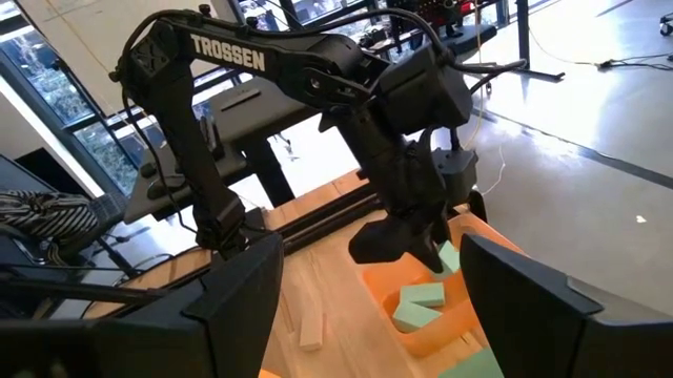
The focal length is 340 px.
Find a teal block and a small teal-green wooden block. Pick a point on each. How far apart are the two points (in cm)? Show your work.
Teal block: pixel (477, 361), depth ≈ 39.9 cm
Small teal-green wooden block: pixel (424, 294), depth ≈ 47.5 cm
Gap in the image plane ≈ 7.3 cm
Depth gap = 47.5 − 39.9 = 7.6 cm
Total distance = √(gap in the image plane² + depth gap²) = √(7.3² + 7.6²) = 10.5 cm
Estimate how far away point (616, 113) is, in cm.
217.3
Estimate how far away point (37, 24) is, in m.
2.22
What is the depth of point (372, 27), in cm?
246.5
